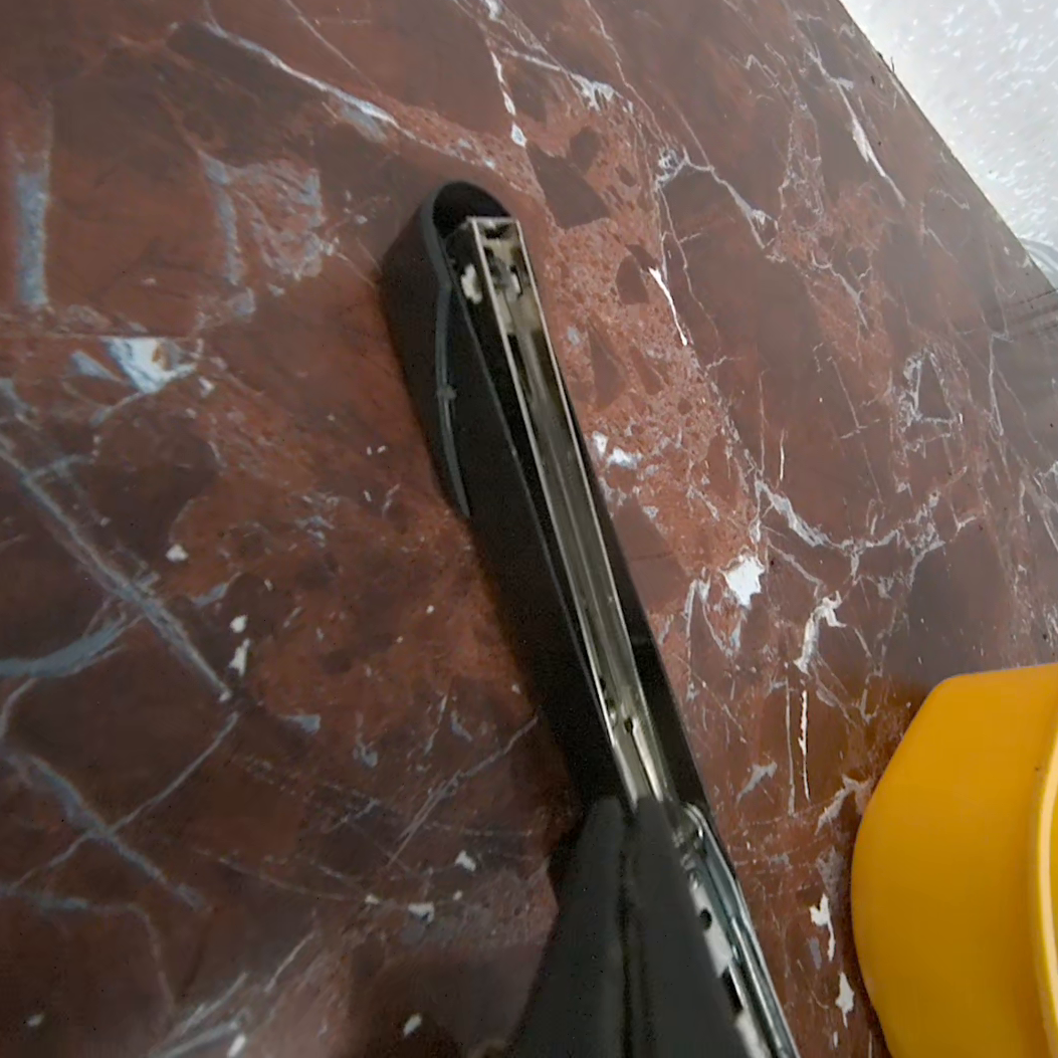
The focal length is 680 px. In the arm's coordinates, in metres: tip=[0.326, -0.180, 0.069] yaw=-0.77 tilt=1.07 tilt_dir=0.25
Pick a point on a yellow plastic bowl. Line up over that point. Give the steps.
Yellow plastic bowl: at (1036, 938)
Going straight down, the gripper lands at: (409, 815)
Error right in the image ≈ 0.143 m
Error up in the image ≈ -0.033 m
Image right, in the arm's axes = (cos(yaw), sin(yaw)) = (cos(-0.77), sin(-0.77)) = (0.718, -0.696)
Image up, in the arm's axes = (-sin(yaw), cos(yaw)) = (0.696, 0.718)
Move = error right × image right + error up × image up = 0.143 × (0.718, -0.696) + (-0.033) × (0.696, 0.718) = (0.080, -0.123) m
New position = tip + move = (0.326, -0.180) + (0.080, -0.123) = (0.406, -0.303) m
Length of the move = √(0.080² + (-0.123)²) = 0.147 m
Lined up to begin with (within 0.02 m)? 0.147 ≥ 0.02, so no
